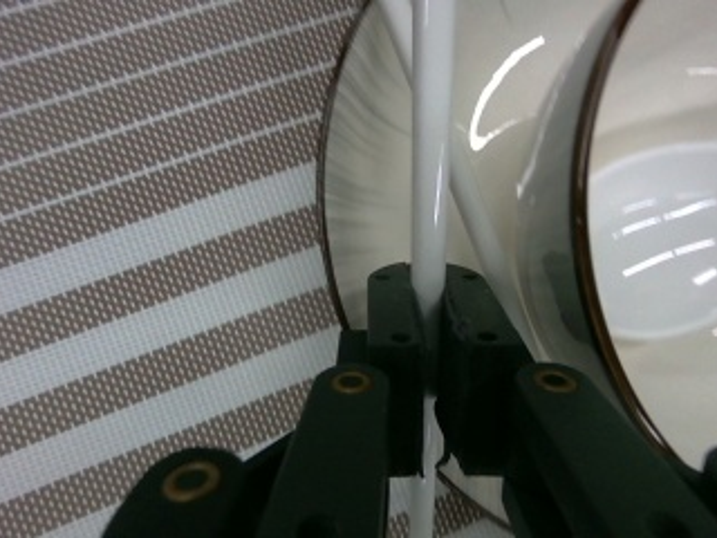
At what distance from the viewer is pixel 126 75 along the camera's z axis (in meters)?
0.13

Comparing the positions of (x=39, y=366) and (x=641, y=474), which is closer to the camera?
(x=641, y=474)

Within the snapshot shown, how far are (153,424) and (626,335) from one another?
12.2cm

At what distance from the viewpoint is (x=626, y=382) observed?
2.44 inches

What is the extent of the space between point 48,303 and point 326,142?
8.7 centimetres

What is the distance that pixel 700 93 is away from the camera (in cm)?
11.5

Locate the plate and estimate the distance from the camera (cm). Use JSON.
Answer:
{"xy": [341, 211], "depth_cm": 11.0}

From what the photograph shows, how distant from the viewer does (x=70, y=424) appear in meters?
0.13

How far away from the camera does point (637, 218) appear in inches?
4.19

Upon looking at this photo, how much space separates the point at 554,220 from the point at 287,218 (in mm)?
80

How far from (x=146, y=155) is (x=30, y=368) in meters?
0.06

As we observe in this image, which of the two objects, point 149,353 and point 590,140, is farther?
point 149,353

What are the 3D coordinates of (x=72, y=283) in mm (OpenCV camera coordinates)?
(-75, 4, 131)

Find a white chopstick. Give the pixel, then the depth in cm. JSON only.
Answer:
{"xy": [429, 135], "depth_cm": 7.7}

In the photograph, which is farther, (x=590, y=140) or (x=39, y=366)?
(x=39, y=366)

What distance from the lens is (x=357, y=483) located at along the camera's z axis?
0.176 ft

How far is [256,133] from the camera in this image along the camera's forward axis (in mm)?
136

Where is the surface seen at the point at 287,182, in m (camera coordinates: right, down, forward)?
(-0.019, -0.024, 0.136)

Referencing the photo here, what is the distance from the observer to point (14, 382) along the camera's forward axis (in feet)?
0.42
